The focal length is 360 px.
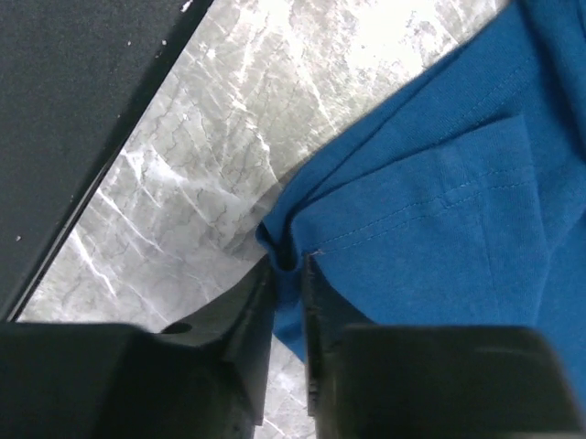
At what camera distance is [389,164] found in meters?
0.134

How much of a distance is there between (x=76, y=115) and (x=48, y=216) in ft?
0.135

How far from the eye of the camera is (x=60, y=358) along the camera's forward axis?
0.032 m

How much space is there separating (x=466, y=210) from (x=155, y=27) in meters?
0.126

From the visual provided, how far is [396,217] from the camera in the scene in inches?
5.51

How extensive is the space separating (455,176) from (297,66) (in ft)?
0.231

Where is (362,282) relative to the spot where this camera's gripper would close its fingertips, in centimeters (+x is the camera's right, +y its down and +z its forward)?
(3.1, 0.9, 0.2)

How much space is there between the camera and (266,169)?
13.4cm

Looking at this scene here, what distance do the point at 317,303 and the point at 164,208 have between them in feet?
0.249

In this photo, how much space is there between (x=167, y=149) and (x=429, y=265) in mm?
113

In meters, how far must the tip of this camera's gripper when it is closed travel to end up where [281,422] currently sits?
0.110

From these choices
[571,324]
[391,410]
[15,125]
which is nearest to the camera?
[391,410]

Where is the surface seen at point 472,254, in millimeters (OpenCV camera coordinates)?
(71, 15, 148)

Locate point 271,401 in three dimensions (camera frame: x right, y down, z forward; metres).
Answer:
(-0.015, 0.098, 0.192)

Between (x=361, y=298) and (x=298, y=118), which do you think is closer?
(x=298, y=118)

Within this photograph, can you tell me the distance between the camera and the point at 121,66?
0.367ft

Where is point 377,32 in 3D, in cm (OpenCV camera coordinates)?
(2.5, -6.1, 11.7)

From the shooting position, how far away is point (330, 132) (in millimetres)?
130

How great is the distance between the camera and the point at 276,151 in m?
0.131

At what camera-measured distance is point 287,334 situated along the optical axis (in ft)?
0.516

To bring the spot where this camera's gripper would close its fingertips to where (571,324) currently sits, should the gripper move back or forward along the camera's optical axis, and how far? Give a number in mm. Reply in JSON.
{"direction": "forward", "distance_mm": 24}

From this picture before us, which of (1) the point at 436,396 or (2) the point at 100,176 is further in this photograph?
(2) the point at 100,176

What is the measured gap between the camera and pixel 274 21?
112mm

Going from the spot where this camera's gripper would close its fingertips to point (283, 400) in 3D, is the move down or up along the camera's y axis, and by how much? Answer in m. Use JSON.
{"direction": "down", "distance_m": 0.080}

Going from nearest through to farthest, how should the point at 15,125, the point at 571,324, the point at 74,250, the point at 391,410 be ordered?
the point at 391,410
the point at 15,125
the point at 74,250
the point at 571,324

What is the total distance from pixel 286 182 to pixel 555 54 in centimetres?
10.1

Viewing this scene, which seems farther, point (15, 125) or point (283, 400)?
point (283, 400)
